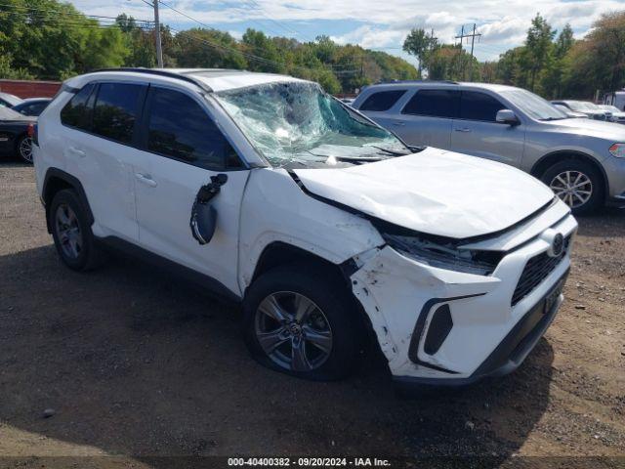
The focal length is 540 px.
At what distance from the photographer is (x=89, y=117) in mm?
4566

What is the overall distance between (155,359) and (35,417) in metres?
0.80

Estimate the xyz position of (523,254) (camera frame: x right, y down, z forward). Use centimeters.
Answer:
(108, 10, 274)

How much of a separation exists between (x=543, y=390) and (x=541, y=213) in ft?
3.54

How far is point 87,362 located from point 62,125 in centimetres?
233

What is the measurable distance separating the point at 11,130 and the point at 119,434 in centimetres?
1097

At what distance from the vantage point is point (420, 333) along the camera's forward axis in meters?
2.58

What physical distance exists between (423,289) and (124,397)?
188 cm

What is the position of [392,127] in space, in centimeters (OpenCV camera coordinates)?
(130, -175, 878)

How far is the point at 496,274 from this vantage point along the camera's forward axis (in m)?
2.61

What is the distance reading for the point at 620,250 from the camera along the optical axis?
6.02 meters

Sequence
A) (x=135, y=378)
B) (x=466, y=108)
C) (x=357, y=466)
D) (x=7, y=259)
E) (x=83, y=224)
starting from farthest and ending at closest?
(x=466, y=108)
(x=7, y=259)
(x=83, y=224)
(x=135, y=378)
(x=357, y=466)

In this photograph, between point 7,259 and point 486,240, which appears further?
point 7,259

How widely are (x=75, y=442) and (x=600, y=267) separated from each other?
4.99 m

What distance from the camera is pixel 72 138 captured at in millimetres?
4613

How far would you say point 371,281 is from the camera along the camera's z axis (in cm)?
266

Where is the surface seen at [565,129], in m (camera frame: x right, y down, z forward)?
(3.54, -1.47, 7.49)

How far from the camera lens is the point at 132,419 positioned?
2.95m

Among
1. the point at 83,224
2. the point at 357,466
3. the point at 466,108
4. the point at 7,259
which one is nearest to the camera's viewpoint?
the point at 357,466

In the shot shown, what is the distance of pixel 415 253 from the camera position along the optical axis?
2.65m

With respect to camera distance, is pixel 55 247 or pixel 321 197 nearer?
pixel 321 197

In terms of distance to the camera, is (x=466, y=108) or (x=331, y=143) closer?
(x=331, y=143)

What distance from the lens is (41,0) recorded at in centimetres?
6525
